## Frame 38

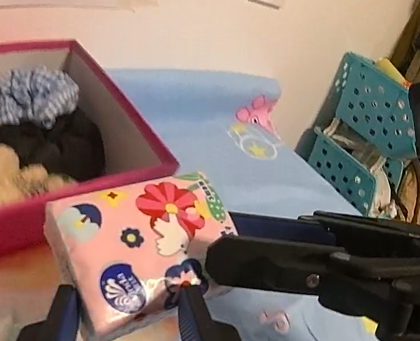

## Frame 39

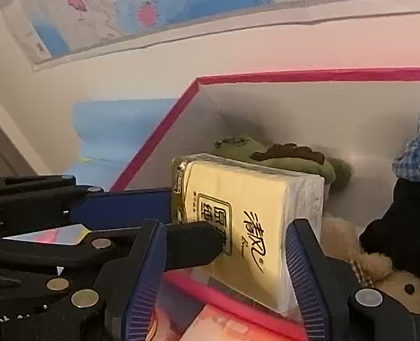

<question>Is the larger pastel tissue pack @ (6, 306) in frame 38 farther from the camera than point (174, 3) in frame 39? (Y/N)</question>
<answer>N</answer>
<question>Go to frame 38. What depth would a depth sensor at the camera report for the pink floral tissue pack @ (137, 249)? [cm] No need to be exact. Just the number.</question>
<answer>12</answer>
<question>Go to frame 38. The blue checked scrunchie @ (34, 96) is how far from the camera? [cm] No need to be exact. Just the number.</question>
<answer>26</answer>
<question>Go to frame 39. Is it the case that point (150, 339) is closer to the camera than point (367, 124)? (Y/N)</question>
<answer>Y</answer>
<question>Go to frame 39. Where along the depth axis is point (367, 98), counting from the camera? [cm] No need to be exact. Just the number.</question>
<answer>25</answer>
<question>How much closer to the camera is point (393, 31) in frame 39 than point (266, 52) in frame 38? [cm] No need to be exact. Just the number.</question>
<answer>34</answer>
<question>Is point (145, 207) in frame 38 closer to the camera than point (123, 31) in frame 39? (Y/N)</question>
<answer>Y</answer>
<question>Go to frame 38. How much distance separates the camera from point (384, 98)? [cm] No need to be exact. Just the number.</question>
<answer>74</answer>
